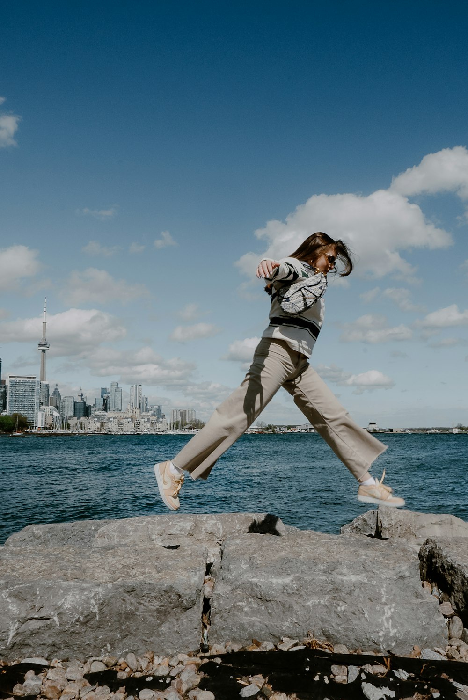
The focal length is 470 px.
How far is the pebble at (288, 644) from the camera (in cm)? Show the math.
Endpoints: (277, 644), (298, 644)
True size ~ 15.0 cm
Size in the image = 298 - 277 = 21 px
Depth = focal length * true size / size in the image = 470 * 15.0 / 21 = 335.7 cm
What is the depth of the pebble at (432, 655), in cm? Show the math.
Endpoints: (420, 656), (447, 657)
True size ~ 18.6 cm
Size in the image = sqrt((447 - 420)**2 + (657 - 656)**2) = 27 px
Depth = focal length * true size / size in the image = 470 * 18.6 / 27 = 323.8 cm
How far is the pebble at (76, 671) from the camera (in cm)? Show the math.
Endpoints: (65, 672), (84, 672)
True size ~ 12.8 cm
Size in the image = 84 - 65 = 19 px
Depth = focal length * true size / size in the image = 470 * 12.8 / 19 = 316.6 cm
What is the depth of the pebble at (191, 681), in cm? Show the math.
Endpoints: (189, 665), (189, 690)
True size ~ 16.1 cm
Size in the image = 690 - 665 = 25 px
Depth = focal length * true size / size in the image = 470 * 16.1 / 25 = 302.7 cm
